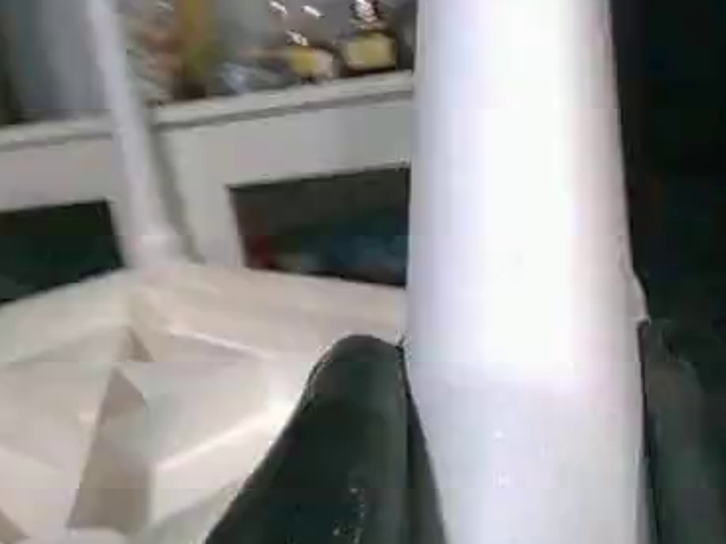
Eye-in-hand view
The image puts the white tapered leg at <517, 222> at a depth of 106 millimeters.
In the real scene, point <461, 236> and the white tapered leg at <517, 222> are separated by 8 millimeters, point to point.
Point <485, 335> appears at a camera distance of 101 millimeters.
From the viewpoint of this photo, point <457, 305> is 105 millimeters away.
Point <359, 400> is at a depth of 92 millimeters.
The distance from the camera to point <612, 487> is 92 millimeters.
